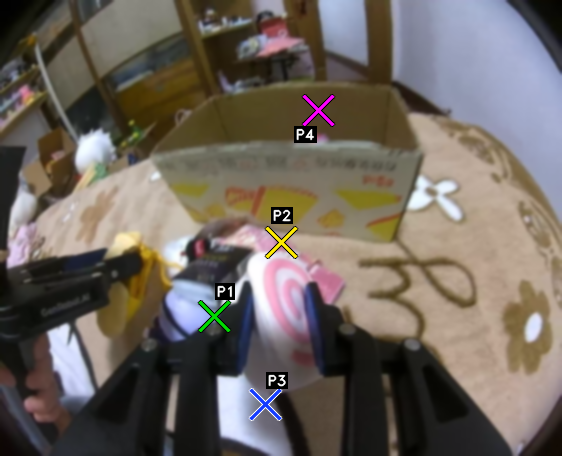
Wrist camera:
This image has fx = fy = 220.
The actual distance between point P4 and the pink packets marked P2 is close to 17 centimeters.
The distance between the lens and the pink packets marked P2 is 21 centimeters.
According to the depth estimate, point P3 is 14 centimeters from the camera.
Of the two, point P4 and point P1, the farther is point P4.
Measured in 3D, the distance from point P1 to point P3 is 9 centimeters.
